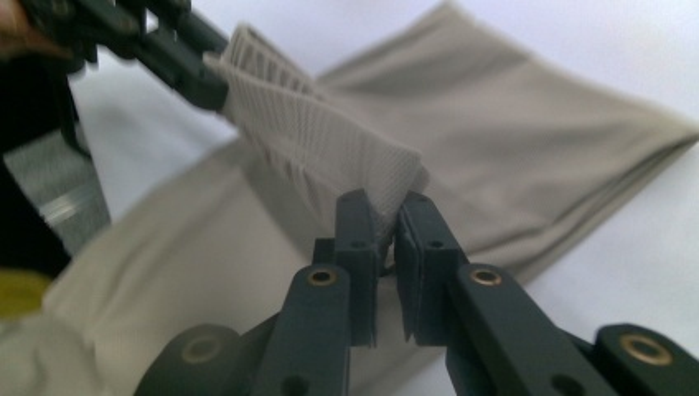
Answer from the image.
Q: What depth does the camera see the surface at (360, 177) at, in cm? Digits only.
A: 11.6
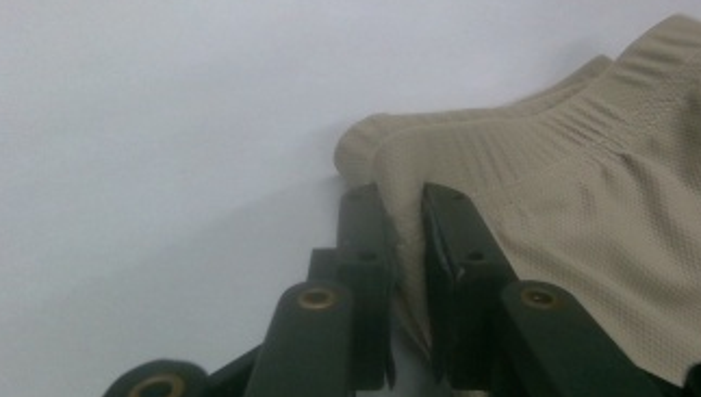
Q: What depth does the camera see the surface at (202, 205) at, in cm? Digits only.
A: 12.0
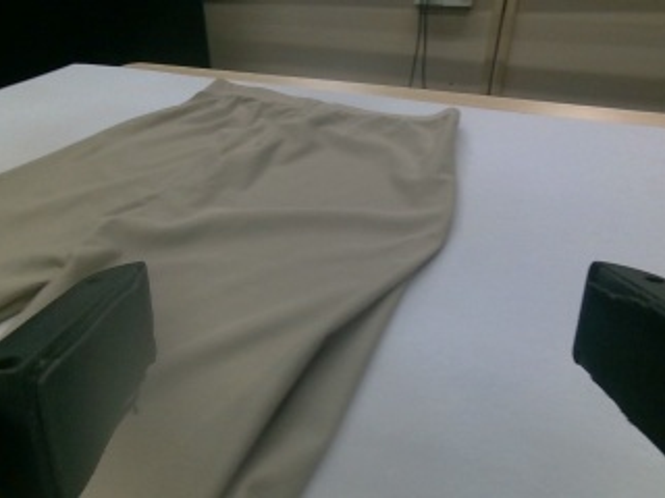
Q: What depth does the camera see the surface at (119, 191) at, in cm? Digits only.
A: 31.7
